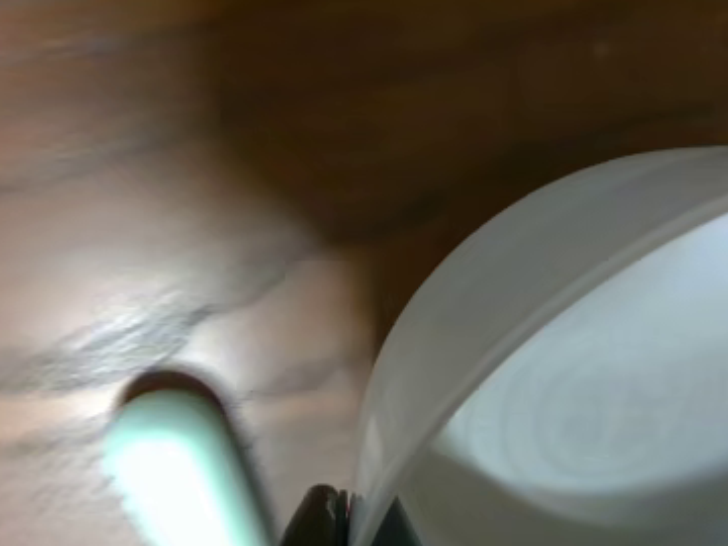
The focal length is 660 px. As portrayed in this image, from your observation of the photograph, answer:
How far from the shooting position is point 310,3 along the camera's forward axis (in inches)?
3.83

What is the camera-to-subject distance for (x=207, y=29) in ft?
0.318

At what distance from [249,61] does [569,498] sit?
0.342 ft

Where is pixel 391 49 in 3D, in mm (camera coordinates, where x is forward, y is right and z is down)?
(101, 4, -34)

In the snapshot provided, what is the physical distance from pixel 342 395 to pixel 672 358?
0.208ft

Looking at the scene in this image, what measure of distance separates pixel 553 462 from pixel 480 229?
5.1cm

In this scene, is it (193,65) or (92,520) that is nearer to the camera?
(193,65)

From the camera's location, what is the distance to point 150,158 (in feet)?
0.339

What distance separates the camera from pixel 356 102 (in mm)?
104

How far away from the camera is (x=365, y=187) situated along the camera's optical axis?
4.30 inches

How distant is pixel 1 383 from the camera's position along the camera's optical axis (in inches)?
4.57

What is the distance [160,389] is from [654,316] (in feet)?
0.303

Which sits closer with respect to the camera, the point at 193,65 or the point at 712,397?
the point at 193,65

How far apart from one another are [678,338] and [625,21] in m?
0.058

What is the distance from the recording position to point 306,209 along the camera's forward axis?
110 millimetres

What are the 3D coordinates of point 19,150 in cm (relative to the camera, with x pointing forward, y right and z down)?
(10.0, -5.3, -1.9)

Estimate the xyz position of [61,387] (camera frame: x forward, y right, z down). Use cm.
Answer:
(11.8, -5.6, 2.1)

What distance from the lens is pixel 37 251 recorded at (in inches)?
4.22

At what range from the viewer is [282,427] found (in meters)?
0.127

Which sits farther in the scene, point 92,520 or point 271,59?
point 92,520
